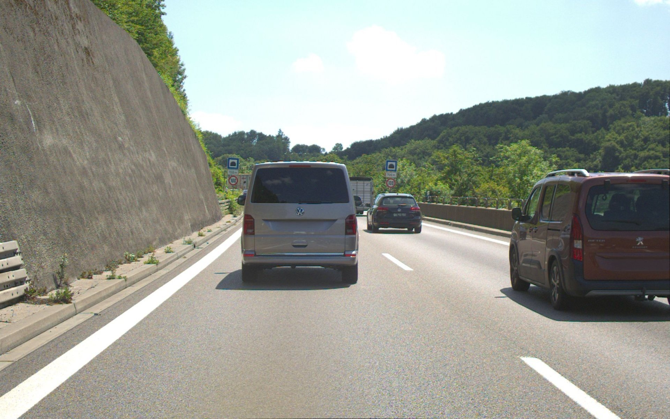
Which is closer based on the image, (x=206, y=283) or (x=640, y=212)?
(x=640, y=212)

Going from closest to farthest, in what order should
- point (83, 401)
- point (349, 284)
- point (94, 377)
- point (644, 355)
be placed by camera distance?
point (83, 401), point (94, 377), point (644, 355), point (349, 284)

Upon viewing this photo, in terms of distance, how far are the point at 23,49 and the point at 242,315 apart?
633 cm

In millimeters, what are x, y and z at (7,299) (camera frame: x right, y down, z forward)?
(-3561, 1027, 13101)

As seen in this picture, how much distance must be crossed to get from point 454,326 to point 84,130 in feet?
32.7

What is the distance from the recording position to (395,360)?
1090 cm

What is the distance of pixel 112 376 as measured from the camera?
383 inches

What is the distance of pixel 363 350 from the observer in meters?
11.6

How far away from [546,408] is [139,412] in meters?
2.88

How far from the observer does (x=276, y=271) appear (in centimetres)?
1838

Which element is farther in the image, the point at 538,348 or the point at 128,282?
the point at 128,282

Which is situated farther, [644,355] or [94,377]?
[644,355]

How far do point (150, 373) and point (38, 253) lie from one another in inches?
237

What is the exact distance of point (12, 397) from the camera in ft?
28.7

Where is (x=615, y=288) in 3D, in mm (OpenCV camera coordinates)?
(3349, 975, 14161)

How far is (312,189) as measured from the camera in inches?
709

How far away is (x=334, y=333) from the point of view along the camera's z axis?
505 inches

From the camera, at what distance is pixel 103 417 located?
7.97m

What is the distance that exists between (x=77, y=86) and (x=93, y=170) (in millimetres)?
1957

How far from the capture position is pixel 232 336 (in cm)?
1231

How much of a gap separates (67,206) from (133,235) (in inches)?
206

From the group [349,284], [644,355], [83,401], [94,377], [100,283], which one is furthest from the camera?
[349,284]

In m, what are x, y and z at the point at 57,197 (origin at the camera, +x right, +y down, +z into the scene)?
(-4.02, -0.11, 17.45)
